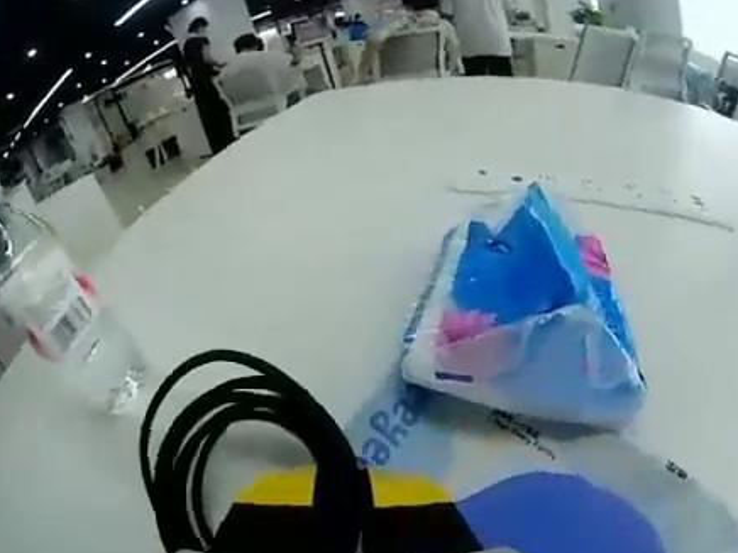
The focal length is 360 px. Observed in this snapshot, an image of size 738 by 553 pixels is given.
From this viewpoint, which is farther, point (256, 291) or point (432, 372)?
point (256, 291)

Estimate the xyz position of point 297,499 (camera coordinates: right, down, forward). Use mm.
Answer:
(-18, 58, 79)

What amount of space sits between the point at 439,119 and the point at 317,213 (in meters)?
0.28

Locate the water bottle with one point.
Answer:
(46, 305)

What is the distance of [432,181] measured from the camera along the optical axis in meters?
0.33

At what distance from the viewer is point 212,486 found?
13.9 cm

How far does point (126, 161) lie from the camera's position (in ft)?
14.38

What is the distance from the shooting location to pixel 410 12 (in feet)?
5.25

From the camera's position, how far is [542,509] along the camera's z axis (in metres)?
0.10

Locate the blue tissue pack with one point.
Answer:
(530, 313)

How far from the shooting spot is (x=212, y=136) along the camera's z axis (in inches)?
126.20

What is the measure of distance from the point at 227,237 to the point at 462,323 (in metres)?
0.26

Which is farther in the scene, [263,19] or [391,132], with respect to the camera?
[263,19]

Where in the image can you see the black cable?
(335, 492)

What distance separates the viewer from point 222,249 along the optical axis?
314 mm

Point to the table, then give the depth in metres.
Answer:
[352, 169], 0.384 metres

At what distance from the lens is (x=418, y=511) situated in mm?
77

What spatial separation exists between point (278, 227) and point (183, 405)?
0.18 meters

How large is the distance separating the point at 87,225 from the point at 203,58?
204.0cm

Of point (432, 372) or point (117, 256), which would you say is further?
point (117, 256)

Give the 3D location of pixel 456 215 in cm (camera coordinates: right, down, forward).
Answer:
(6.8, -4.8, 27.3)
